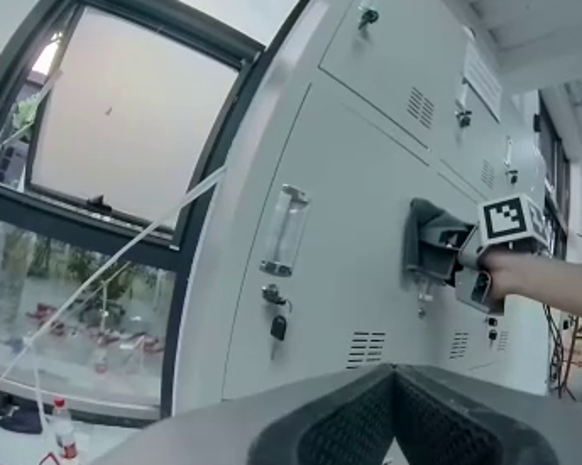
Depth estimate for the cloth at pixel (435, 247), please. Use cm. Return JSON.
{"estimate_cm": 35.0}
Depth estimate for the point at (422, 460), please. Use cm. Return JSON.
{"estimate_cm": 6.9}
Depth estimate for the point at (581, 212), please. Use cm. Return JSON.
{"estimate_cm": 305.2}
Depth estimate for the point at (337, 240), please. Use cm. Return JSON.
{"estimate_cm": 34.8}
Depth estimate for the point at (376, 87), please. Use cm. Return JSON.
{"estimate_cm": 37.3}
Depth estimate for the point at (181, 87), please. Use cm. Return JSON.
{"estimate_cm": 100.1}
